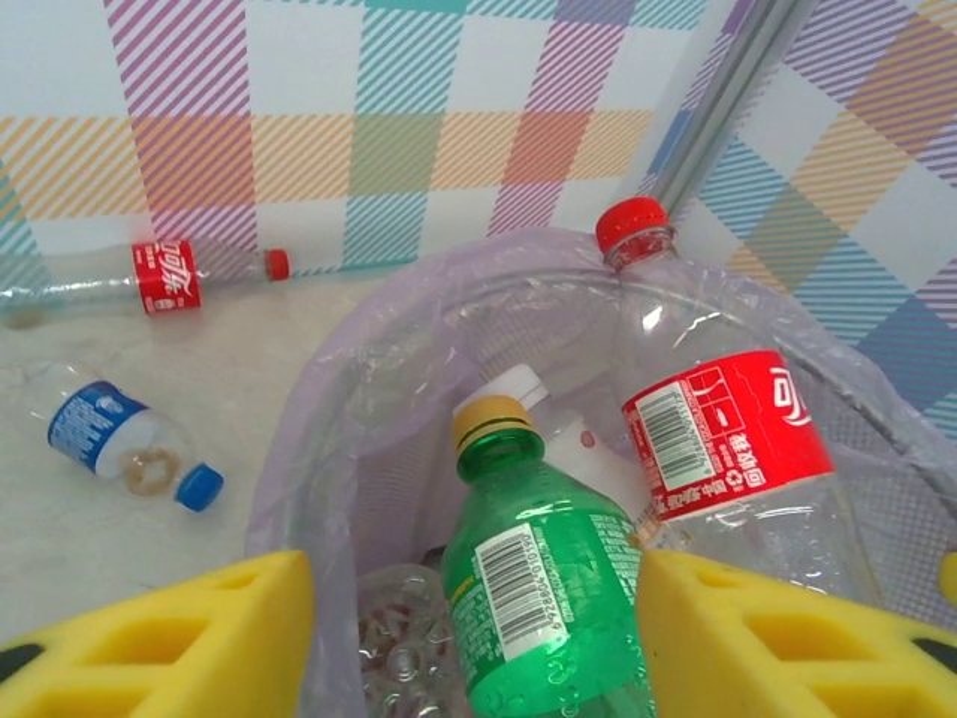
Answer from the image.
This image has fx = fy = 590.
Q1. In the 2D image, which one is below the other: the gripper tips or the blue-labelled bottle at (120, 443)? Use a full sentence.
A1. The gripper tips appear below the blue-labelled bottle at (120, 443) in the 2D image.

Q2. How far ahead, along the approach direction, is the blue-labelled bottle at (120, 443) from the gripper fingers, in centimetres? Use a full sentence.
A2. The fingertips would come level with the blue-labelled bottle at (120, 443) after a forward move of 26.7 cm.

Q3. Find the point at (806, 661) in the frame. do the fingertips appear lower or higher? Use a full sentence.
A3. In the frame, the fingertips appear higher than the point at (806, 661).

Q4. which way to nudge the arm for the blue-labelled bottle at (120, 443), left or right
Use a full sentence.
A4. The blue-labelled bottle at (120, 443) lies to the gripper's left.

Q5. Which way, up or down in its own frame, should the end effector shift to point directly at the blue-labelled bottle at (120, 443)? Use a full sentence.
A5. For pointing at the blue-labelled bottle at (120, 443), the required vertical shift in gripper coordinates is down.

